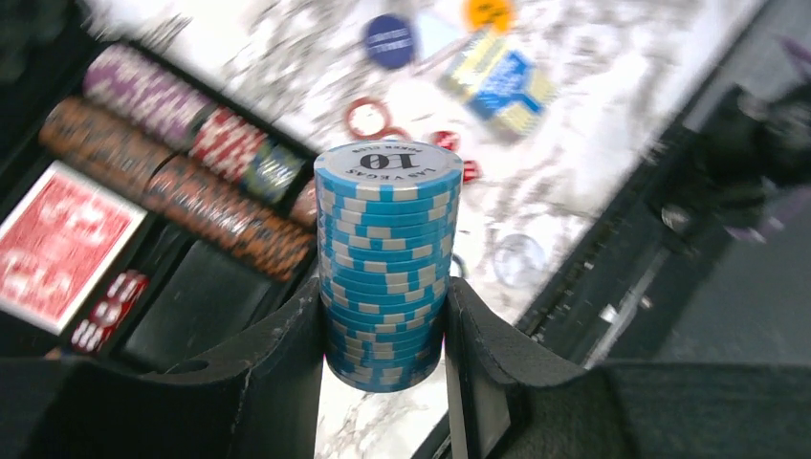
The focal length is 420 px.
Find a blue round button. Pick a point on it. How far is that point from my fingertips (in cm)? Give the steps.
Where the fingertips would meet: at (389, 286), depth ≈ 14.9 cm
Blue round button: at (389, 40), depth ≈ 36.2 cm
Forward = object depth - fingertip depth = 36.2 - 14.9 = 21.3 cm
Right of the fingertips ≈ -1.0 cm
Down from the fingertips ≈ -18.9 cm
Straight-line distance = sqrt(forward^2 + right^2 + down^2) = sqrt(21.3^2 + (-1.0)^2 + (-18.9)^2) = 28.5 cm
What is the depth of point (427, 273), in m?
0.109
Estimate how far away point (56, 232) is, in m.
0.269
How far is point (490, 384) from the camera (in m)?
0.073
